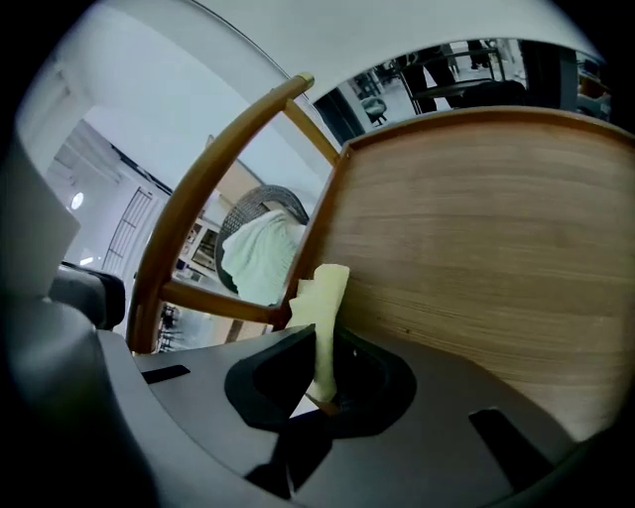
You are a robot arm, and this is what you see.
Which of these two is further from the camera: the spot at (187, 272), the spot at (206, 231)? spot at (187, 272)
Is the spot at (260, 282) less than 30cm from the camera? nope
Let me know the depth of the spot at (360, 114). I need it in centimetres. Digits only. 68.1
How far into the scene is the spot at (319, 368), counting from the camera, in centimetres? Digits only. 9.1
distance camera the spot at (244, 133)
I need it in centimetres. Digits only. 10.5
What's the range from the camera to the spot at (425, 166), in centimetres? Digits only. 11.7
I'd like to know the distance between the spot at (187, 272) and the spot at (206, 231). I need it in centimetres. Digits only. 173.5
